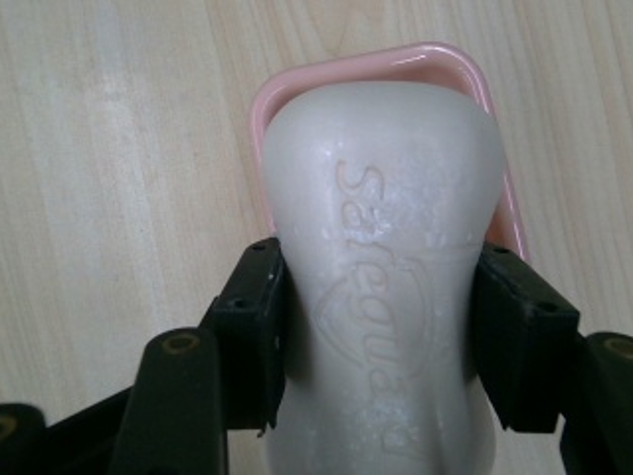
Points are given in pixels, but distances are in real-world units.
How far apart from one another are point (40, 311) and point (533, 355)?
0.182 metres

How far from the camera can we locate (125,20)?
18.1 cm

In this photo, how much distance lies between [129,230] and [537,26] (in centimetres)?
19.3

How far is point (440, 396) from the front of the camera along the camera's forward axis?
0.068m

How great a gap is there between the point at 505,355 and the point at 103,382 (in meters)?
0.161

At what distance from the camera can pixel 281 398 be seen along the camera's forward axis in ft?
0.253

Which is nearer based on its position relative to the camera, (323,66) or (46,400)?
(323,66)

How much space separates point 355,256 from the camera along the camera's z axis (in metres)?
0.067

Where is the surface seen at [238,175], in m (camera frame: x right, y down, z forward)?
(-0.032, -0.026, 0.178)

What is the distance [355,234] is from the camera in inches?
2.64

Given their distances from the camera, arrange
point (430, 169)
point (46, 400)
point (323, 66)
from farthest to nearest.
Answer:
point (46, 400), point (323, 66), point (430, 169)

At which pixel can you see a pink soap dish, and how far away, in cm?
(368,66), 14.6 cm

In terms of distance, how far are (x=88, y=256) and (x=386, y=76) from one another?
0.446ft

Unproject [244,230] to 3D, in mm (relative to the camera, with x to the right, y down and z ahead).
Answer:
(-29, -3, 177)

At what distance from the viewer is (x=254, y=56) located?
181 millimetres

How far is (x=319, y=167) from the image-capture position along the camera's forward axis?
68 mm

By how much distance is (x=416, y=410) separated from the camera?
0.066m

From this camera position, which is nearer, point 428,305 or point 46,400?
point 428,305
